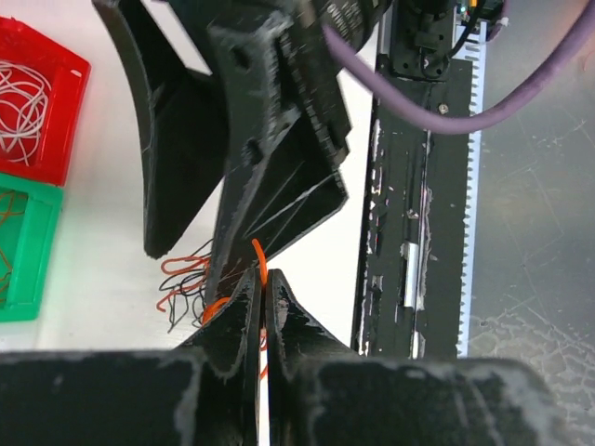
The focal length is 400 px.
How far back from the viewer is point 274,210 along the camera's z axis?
0.569 ft

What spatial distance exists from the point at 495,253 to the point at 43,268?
1.543 ft

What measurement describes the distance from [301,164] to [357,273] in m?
0.283

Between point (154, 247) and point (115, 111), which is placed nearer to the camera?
point (154, 247)

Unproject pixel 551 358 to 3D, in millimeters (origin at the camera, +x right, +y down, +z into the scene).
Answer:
(293, 156, 482)

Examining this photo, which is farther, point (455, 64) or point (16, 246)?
point (455, 64)

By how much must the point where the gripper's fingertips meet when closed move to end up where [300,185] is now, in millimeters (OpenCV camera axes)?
(14, -35, 27)

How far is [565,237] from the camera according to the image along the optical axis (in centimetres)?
49.4

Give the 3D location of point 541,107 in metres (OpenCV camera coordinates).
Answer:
(0.289, -0.138, 0.497)

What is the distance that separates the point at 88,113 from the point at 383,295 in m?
0.357

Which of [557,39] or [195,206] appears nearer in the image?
[195,206]

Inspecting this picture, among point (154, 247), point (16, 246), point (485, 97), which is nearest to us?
point (154, 247)

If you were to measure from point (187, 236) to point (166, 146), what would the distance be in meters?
0.230

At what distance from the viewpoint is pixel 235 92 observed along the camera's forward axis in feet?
0.414

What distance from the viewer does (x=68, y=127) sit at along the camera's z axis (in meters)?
0.346

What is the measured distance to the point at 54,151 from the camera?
1.106 ft

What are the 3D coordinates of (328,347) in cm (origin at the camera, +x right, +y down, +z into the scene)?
(0.6, 2.5, 7.9)

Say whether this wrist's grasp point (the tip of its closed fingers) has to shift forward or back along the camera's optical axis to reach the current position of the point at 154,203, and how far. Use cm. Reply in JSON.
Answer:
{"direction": "forward", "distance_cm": 3.7}

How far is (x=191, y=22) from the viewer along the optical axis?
138mm

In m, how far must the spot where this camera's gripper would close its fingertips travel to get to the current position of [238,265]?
0.029

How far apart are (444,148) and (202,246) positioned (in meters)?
0.290

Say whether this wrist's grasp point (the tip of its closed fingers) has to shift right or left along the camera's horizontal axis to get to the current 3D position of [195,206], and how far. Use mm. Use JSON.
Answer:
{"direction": "left", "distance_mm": 41}

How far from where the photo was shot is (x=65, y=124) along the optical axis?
1.127 ft

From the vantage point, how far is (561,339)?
1.594 feet

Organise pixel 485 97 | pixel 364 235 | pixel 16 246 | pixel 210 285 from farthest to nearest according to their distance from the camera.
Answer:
pixel 485 97, pixel 364 235, pixel 16 246, pixel 210 285

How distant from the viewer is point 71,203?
0.374 m

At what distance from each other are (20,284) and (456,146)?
46.0cm
